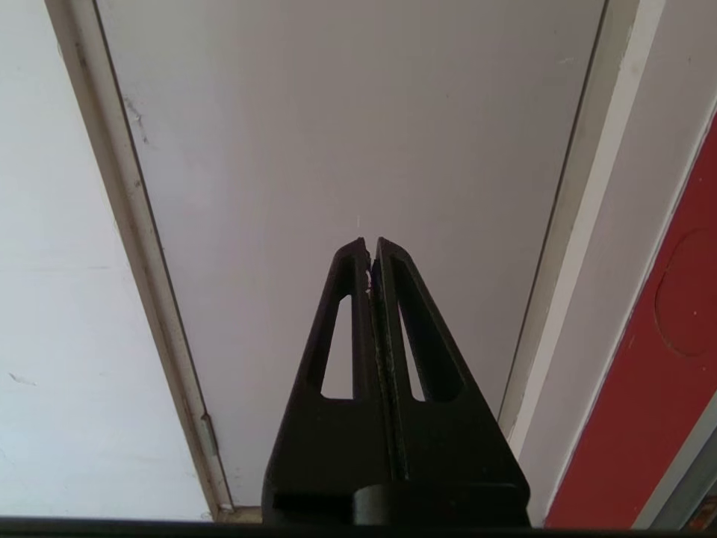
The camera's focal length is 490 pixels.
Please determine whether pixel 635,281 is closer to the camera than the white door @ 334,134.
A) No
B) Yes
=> A
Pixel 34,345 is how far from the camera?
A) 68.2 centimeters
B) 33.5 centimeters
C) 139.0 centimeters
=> A
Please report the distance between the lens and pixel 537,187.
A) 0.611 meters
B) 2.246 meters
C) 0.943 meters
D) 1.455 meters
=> A
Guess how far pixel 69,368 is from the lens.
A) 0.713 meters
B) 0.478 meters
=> A
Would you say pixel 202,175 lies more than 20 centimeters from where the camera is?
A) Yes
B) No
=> A
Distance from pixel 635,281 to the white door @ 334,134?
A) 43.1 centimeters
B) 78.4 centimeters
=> A
